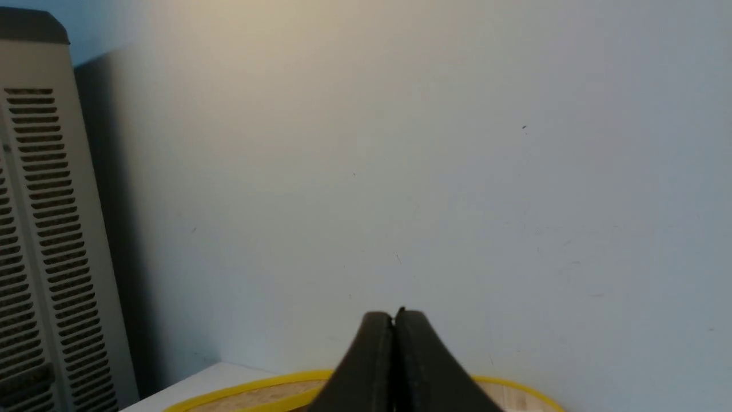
lens-to-surface at (579, 159) distance - 56.0 centimetres
extra camera distance the surface at (74, 276) compared to the surface at (551, 262) - 39.2 centimetres
the surface at (493, 28) distance to camera - 57.3 centimetres
depth reading for the surface at (658, 59) - 49.1 centimetres
